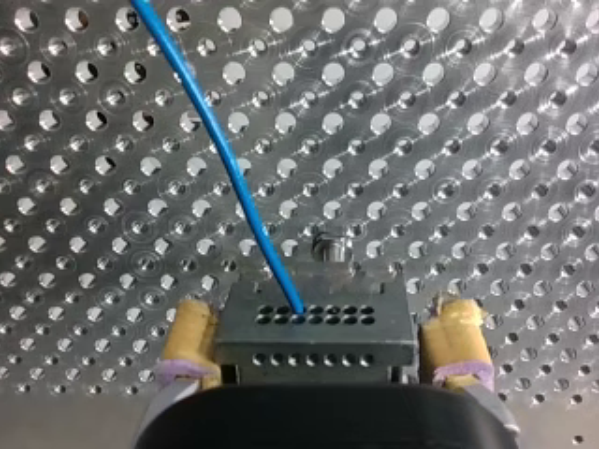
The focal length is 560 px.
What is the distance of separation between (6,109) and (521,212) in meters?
0.226

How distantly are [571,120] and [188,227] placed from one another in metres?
0.173

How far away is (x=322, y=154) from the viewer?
244 mm

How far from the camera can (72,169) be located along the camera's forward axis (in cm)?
25.5

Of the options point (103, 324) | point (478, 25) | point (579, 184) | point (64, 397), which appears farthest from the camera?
point (64, 397)

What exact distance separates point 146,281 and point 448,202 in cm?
14.9

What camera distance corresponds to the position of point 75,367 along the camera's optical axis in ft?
1.007

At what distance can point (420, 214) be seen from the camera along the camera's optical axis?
0.831 ft

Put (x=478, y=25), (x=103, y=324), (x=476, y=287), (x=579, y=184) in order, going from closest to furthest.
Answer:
(x=478, y=25), (x=579, y=184), (x=476, y=287), (x=103, y=324)

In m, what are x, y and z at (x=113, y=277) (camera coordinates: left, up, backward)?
(0.091, -0.026, -0.279)

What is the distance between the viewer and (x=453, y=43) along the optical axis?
22.0 cm

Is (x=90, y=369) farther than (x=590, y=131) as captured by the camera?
Yes

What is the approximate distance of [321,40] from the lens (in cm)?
22.3

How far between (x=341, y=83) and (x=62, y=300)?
176 millimetres

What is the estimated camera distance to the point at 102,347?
0.301 meters

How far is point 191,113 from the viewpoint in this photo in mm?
239

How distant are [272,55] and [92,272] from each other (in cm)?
13.8

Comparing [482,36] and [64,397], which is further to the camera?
[64,397]

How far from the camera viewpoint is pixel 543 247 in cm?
25.6

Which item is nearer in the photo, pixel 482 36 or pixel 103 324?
pixel 482 36

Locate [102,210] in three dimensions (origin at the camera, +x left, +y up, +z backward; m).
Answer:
(0.090, 0.006, -0.263)

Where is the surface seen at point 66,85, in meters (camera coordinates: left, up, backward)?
(0.095, 0.057, -0.238)

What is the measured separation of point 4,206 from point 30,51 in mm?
75
